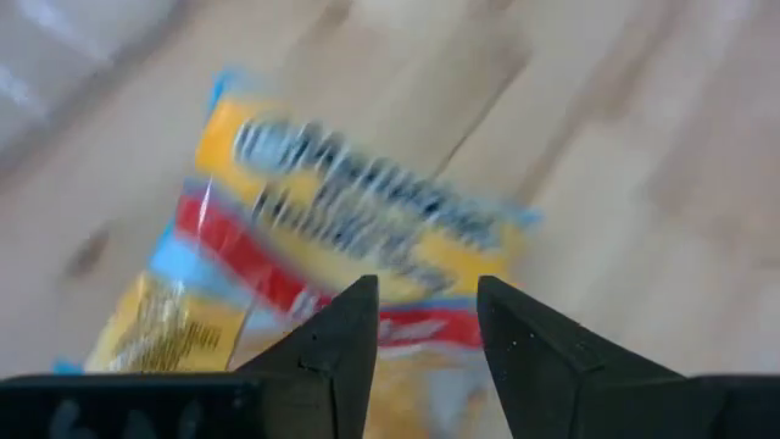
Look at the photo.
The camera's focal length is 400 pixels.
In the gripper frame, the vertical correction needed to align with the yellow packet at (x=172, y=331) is 0.8 centimeters down.
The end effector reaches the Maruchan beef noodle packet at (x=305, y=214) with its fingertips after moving 3.7 centimeters to the left, 1.6 centimeters up and 1.9 centimeters forward.
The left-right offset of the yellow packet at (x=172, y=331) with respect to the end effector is 7.0 centimeters to the left.
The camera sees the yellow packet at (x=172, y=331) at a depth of 10.6 centimeters.
